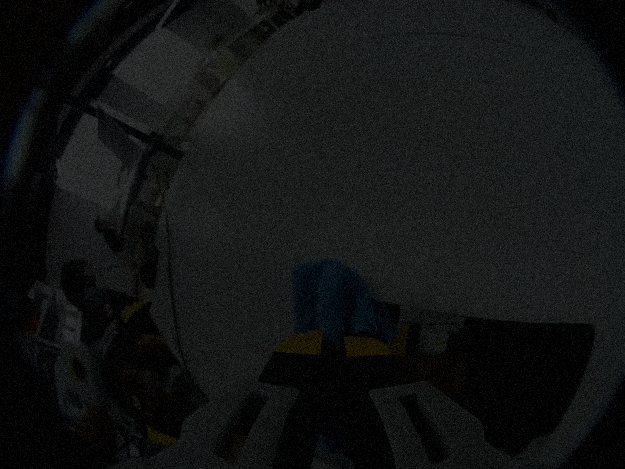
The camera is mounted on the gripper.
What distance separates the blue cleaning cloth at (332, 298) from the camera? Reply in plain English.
Looks like 0.11 metres.
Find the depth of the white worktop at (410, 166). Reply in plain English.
The depth is 0.14 metres.
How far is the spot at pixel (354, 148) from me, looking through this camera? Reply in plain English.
0.17 metres from the camera.
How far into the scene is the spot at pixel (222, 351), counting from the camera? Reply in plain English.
The depth is 0.19 metres.
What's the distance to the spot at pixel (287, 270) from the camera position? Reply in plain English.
Maybe 0.17 metres.
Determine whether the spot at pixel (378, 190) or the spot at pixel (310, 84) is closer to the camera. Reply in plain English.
Pretty sure it's the spot at pixel (378, 190).
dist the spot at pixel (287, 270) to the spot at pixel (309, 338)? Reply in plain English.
~0.08 metres
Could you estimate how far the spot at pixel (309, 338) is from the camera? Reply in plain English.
0.09 metres, roughly.
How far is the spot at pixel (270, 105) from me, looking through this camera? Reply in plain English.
It's 0.26 metres away.
